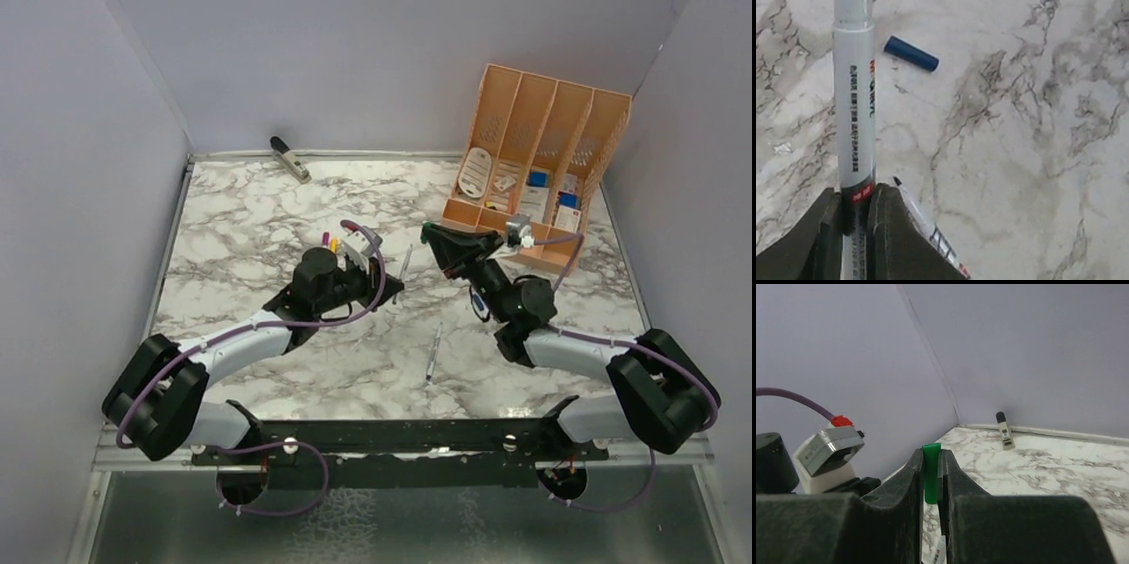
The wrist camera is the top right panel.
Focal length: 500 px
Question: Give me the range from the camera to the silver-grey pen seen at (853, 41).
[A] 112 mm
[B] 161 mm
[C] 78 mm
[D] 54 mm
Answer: A

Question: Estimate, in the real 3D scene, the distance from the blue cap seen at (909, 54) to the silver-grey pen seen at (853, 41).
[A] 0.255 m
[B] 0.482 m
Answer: A

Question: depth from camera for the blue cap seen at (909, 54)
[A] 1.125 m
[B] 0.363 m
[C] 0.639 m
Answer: B

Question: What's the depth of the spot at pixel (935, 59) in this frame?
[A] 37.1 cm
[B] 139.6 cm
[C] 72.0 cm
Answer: A

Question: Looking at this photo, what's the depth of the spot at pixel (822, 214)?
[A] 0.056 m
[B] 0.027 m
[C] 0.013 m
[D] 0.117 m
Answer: D

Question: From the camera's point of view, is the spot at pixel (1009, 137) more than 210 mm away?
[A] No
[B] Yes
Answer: B

